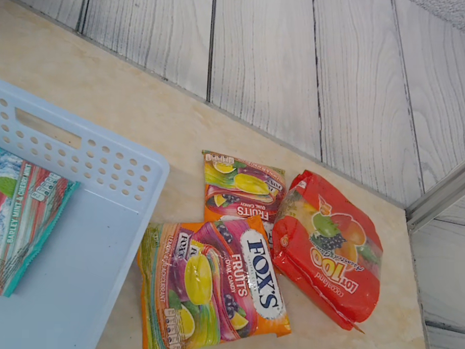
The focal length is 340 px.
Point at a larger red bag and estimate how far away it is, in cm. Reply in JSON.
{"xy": [327, 241], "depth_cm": 40.9}
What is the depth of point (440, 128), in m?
0.539
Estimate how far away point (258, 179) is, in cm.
46.8
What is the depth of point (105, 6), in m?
0.517
